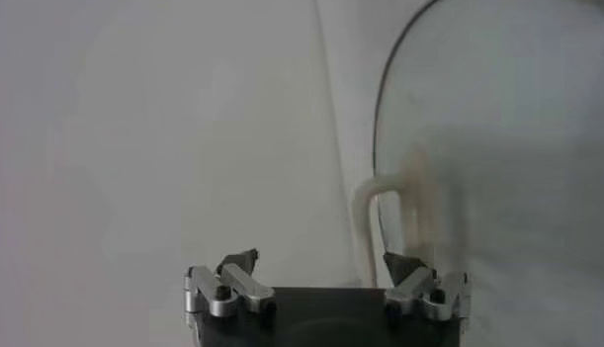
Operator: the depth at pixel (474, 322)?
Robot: 7.9 in.
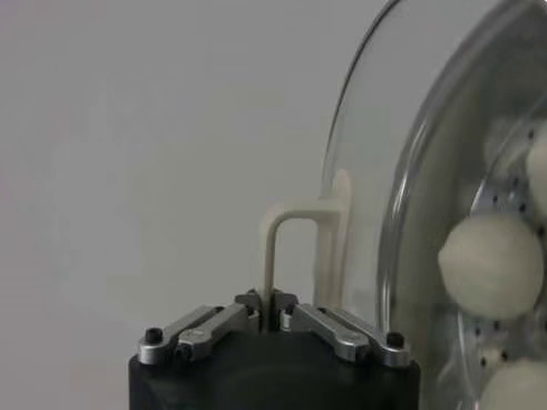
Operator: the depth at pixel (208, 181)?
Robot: 19.5 in.
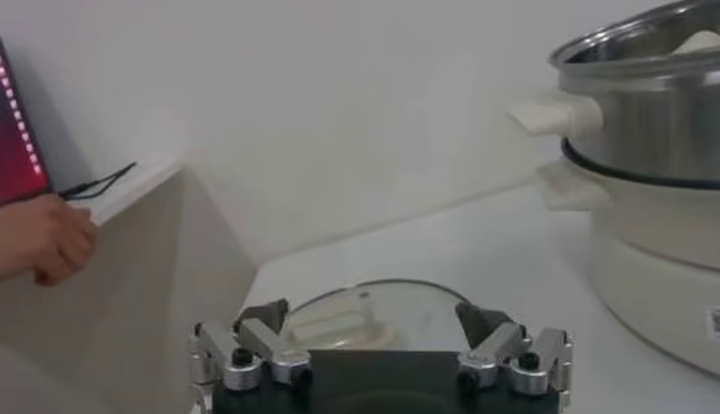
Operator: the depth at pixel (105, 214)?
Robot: 19.3 in.
